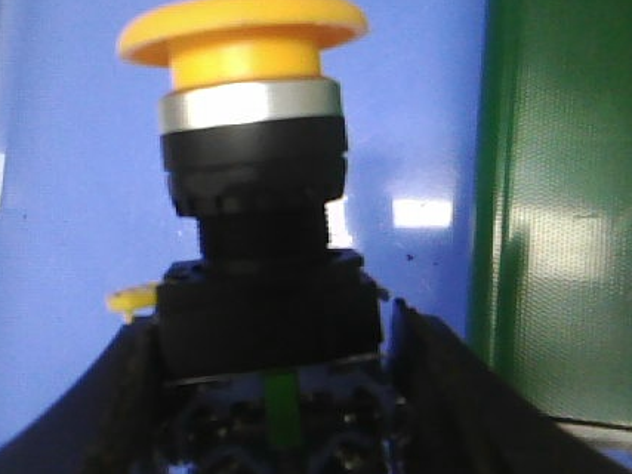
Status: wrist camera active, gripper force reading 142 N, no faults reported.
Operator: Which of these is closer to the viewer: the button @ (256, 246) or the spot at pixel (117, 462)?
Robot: The spot at pixel (117, 462)
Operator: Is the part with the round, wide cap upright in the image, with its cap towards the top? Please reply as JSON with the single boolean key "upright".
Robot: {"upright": true}
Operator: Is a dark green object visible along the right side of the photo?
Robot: Yes, it is.
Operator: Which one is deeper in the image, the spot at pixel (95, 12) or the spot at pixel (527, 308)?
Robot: The spot at pixel (95, 12)
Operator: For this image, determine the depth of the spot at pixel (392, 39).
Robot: Approx. 26.4 centimeters
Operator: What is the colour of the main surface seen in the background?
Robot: The main background surface is blue.
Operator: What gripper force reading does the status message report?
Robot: 142 N
